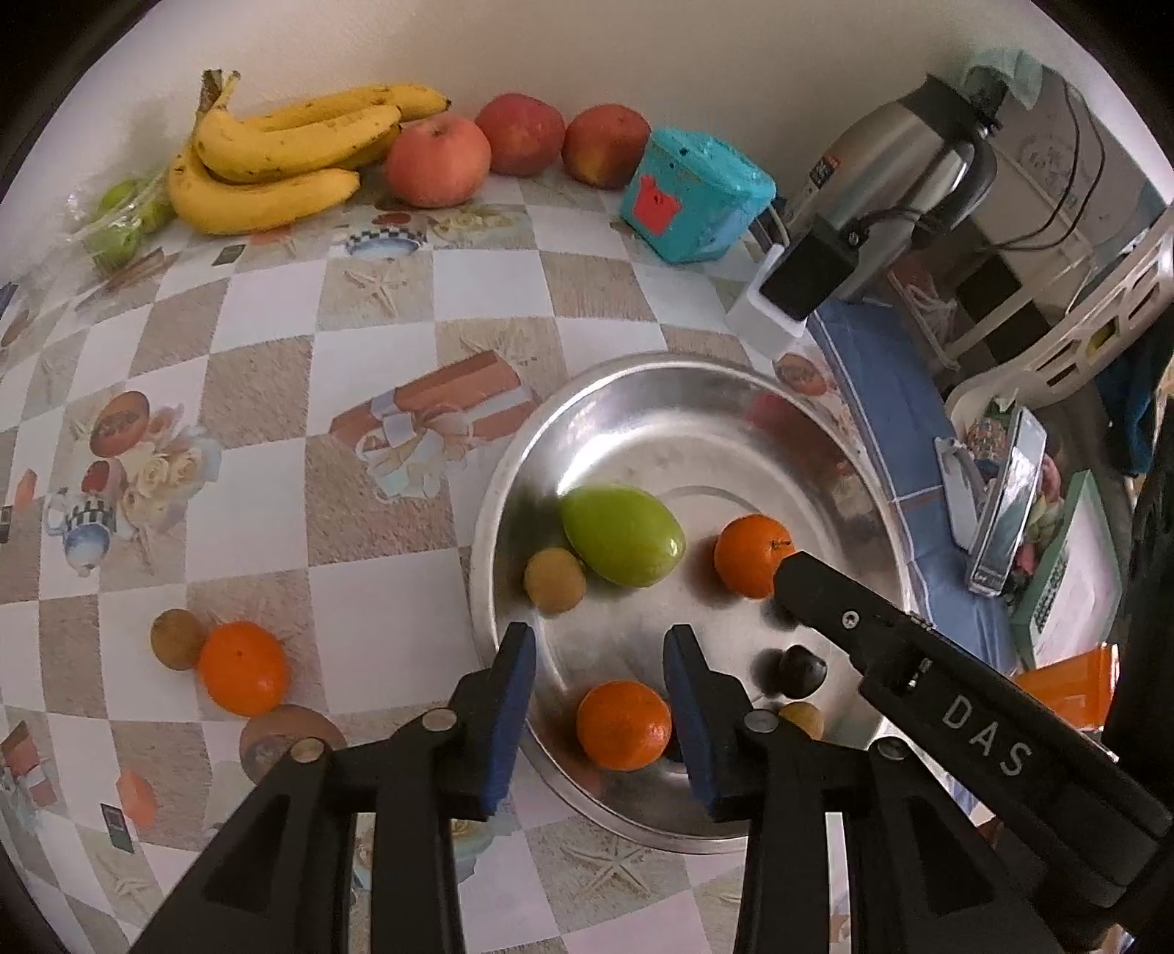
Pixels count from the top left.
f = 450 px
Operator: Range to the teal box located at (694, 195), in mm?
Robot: 232
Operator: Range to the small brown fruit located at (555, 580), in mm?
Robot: 170
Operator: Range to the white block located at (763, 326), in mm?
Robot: 270
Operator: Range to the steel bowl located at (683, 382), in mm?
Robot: 218
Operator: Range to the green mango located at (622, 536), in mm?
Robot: 173
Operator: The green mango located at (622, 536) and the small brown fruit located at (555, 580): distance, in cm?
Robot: 3.1
